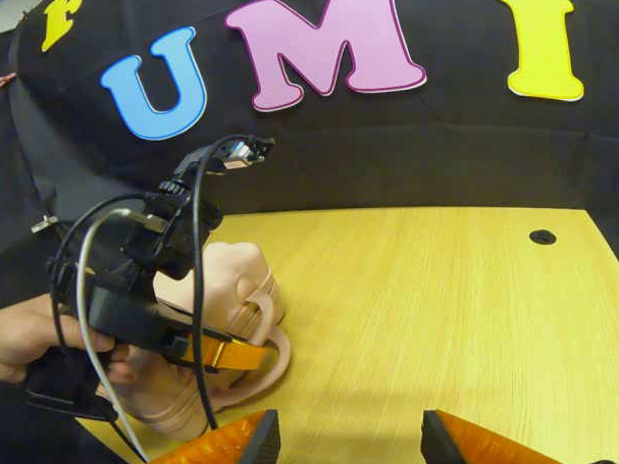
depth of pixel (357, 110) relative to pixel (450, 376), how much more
27.8 centimeters
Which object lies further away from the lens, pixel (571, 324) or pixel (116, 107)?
pixel (116, 107)
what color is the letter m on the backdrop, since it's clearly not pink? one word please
pink
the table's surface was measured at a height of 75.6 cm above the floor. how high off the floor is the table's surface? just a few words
75.6 cm
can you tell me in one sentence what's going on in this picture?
a hand holds a black gripper device with orange fingers next to a pale pink bag on a light wooden table, with big colorful letters on a black backdrop behind it.
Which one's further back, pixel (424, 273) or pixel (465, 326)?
pixel (424, 273)
